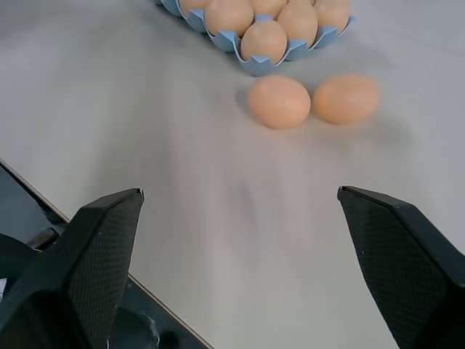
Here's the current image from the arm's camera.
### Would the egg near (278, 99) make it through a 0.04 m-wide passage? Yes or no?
no

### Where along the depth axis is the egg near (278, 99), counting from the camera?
0.226 m

